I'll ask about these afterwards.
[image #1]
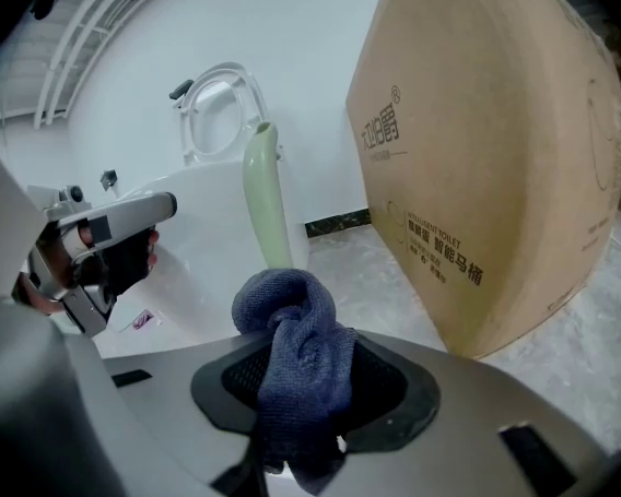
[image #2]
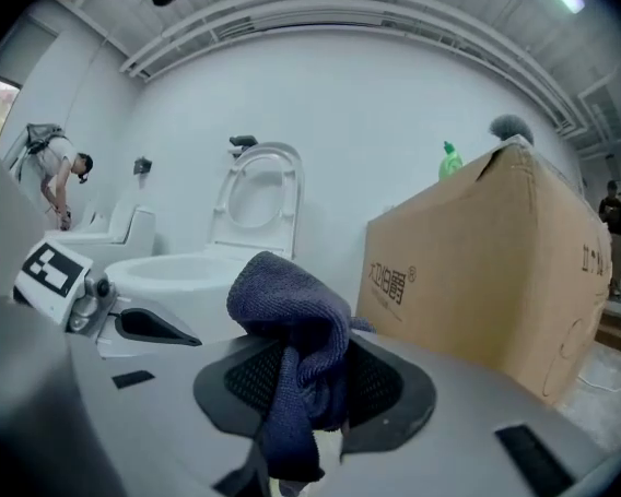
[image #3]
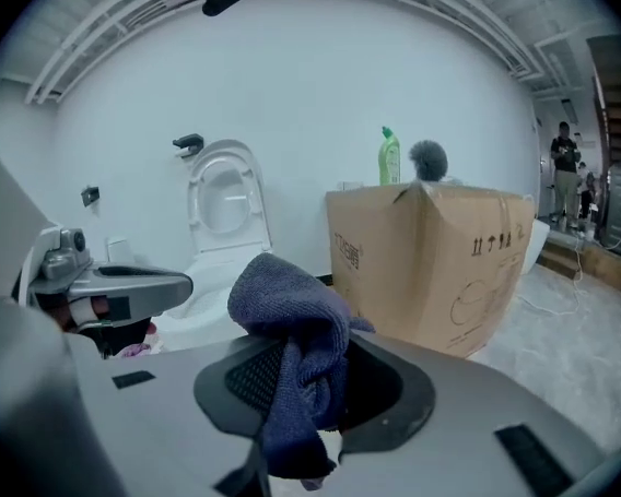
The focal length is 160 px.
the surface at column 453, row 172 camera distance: 39 inches
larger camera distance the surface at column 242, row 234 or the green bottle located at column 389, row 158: The surface at column 242, row 234
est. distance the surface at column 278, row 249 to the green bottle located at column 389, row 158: 31 inches
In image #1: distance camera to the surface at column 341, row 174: 31 inches
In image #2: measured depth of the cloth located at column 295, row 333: 3 inches
